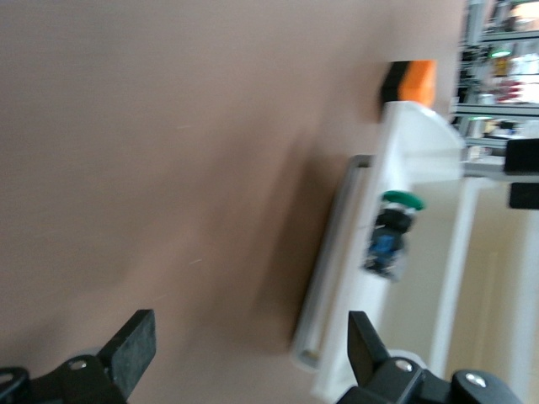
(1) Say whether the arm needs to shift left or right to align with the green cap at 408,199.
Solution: It's right for the green cap at 408,199.
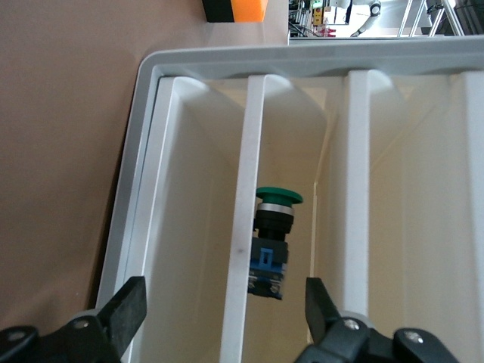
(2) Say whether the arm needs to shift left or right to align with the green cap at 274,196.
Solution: It's right for the green cap at 274,196.
